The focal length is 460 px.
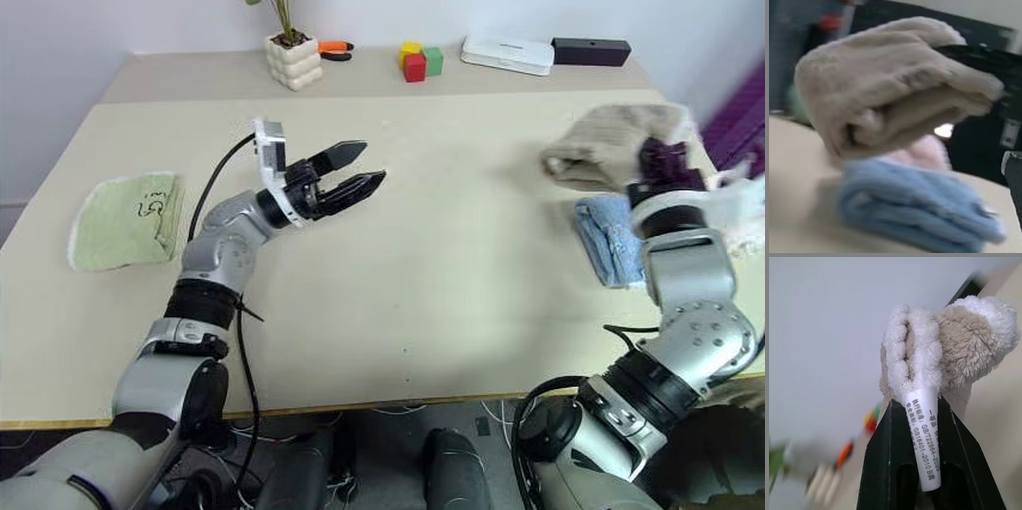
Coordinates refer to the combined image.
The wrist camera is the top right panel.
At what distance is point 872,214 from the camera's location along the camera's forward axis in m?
0.424

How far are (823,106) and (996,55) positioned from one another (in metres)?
0.140

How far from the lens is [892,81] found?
343mm

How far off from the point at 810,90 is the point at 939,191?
0.627 ft

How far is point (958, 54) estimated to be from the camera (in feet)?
1.239

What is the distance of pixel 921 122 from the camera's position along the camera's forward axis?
35.6 centimetres

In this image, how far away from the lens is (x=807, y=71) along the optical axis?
37.7 centimetres

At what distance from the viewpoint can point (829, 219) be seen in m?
0.422

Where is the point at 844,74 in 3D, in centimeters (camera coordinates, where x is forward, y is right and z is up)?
(36.5, -4.1, 4.2)

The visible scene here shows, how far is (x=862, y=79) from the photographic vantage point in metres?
0.352

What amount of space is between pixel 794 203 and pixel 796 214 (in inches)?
0.90

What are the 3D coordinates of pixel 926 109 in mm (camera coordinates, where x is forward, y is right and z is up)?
(351, 22, 13)

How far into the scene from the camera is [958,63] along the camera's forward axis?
0.364 m

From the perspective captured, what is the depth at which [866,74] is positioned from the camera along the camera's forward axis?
0.359 meters

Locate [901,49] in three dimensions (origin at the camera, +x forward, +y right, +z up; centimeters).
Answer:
(37.9, 0.4, 6.4)
